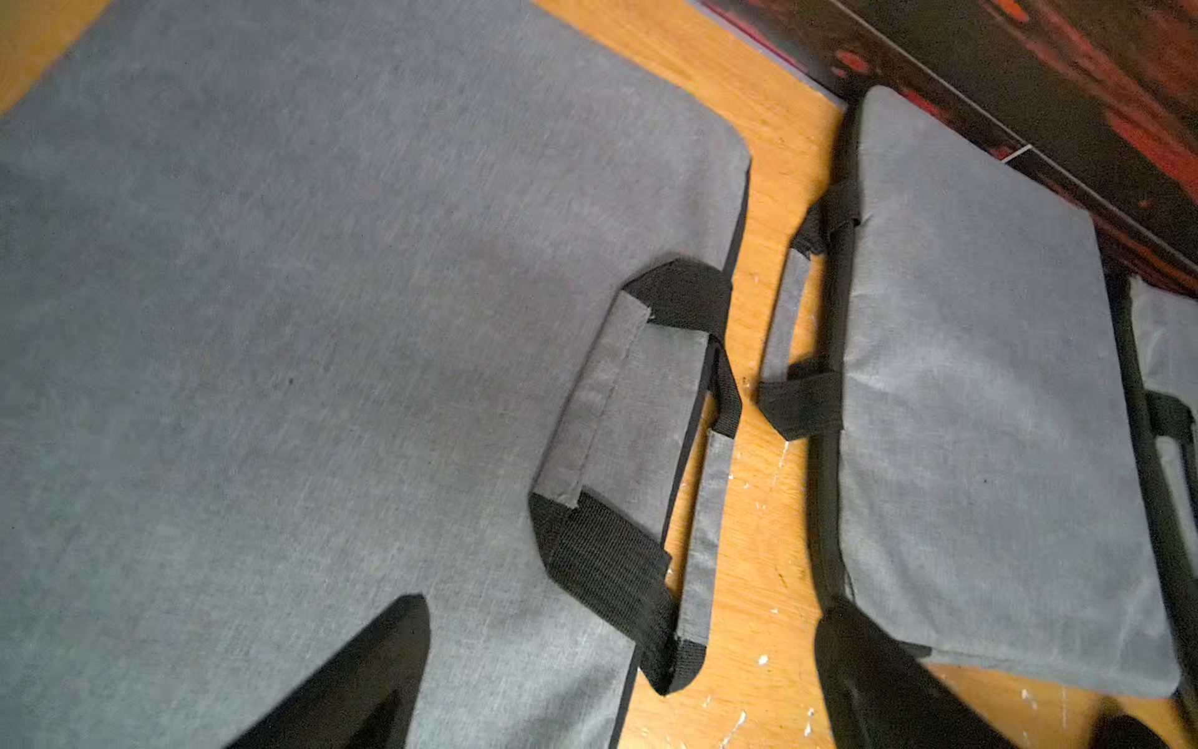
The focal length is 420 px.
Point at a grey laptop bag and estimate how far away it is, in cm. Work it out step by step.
Position in the image: (954, 401)
Edges: (883, 88), (994, 667)
Apparent size = √((994 - 883)² + (667 - 88)²) = 590 px
True size ≈ 39.0 cm
Depth = focal length · true size / apparent size = 420 · 39.0 / 590 = 27.8 cm
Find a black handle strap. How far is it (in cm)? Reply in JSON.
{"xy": [605, 560], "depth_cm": 17.4}
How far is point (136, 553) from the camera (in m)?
0.134
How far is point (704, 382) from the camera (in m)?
0.221
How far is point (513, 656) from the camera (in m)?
0.161
